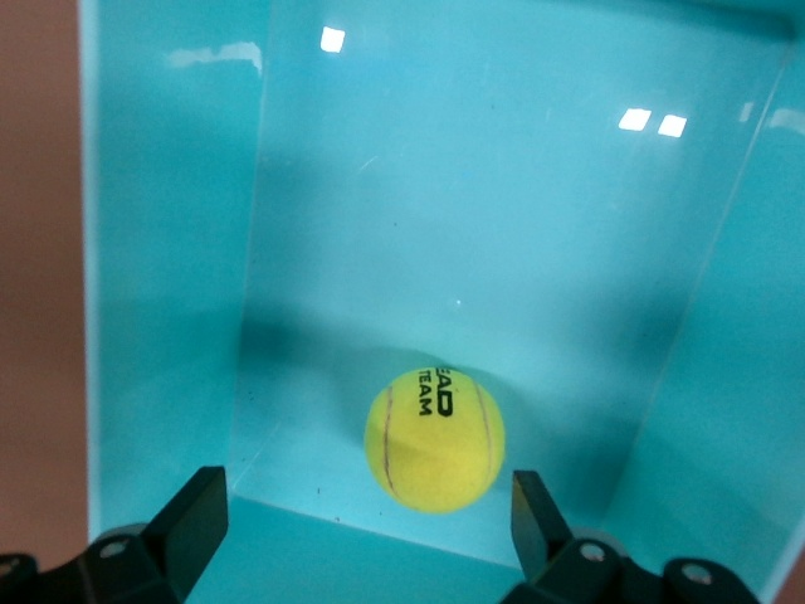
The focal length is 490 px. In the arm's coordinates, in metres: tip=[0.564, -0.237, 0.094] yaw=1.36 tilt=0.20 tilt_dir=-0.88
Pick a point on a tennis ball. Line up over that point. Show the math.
Tennis ball: at (434, 441)
Where the gripper would land: (391, 417)
Error right in the image ≈ 0.019 m
Error up in the image ≈ -0.006 m
Image right, in the arm's axes = (cos(yaw), sin(yaw)) = (cos(1.36), sin(1.36)) = (0.209, 0.978)
Image up, in the arm's axes = (-sin(yaw), cos(yaw)) = (-0.978, 0.209)
Move = error right × image right + error up × image up = 0.019 × (0.209, 0.978) + (-0.006) × (-0.978, 0.209) = (0.010, 0.017) m
Target = tip + move = (0.564, -0.237) + (0.010, 0.017) = (0.574, -0.220) m
Distance to move = √(0.010² + 0.017²) = 0.01972 m
Lined up already (within 0.02 m)? 0.01972 < 0.02, so yes
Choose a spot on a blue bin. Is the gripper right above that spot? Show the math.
Blue bin: at (164, 252)
Where the gripper would land: (391, 417)
Error right in the image ≈ -0.082 m
Error up in the image ≈ 0.072 m
Image right, in the arm's axes = (cos(yaw), sin(yaw)) = (cos(1.36), sin(1.36)) = (0.209, 0.978)
Image up, in the arm's axes = (-sin(yaw), cos(yaw)) = (-0.978, 0.209)
Move = error right × image right + error up × image up = -0.082 × (0.209, 0.978) + 0.072 × (-0.978, 0.209) = (-0.088, -0.065) m
Target = tip + move = (0.564, -0.237) + (-0.088, -0.065) = (0.476, -0.302) m
Distance to move = √((-0.088)² + (-0.065)²) = 0.109 m
Lined up (within 0.02 m)? 0.109 ≥ 0.02, so no
